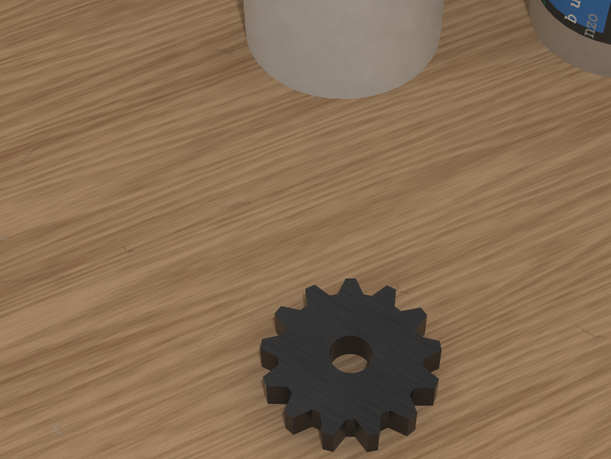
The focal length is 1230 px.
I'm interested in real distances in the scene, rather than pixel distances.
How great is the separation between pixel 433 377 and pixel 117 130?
13.9 centimetres

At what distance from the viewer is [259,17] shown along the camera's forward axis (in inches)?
15.87

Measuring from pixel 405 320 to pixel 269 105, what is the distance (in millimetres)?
100

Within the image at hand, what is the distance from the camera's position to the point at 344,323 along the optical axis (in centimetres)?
34.9

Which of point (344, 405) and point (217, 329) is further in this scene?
point (217, 329)

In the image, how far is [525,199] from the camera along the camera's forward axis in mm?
387

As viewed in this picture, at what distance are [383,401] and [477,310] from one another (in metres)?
0.047

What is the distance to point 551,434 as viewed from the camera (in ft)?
1.111

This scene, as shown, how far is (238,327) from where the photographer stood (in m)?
0.361

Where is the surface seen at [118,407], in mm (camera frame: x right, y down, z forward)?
(-52, 50, 346)

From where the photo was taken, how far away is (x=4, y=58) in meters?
0.427

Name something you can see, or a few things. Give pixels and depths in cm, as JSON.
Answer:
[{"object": "gear", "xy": [347, 393], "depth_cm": 33.6}]

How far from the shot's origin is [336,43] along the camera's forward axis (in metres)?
0.393

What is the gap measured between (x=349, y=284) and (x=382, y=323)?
1.6 cm

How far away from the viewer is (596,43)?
16.04 inches

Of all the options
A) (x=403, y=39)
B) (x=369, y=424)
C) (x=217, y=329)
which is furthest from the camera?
(x=403, y=39)

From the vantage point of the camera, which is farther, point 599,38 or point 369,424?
point 599,38

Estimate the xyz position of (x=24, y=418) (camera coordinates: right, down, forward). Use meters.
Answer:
(-0.078, 0.053, 0.344)
